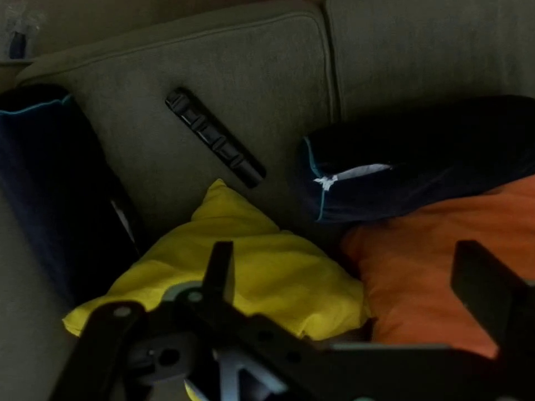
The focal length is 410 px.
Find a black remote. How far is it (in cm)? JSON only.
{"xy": [183, 103], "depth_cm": 70.0}
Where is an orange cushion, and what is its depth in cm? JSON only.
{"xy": [523, 219], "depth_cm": 63.1}
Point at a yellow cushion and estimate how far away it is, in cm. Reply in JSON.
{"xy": [295, 287], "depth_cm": 64.3}
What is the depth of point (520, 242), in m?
0.609
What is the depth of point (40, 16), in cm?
106.7
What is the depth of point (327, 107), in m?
0.746
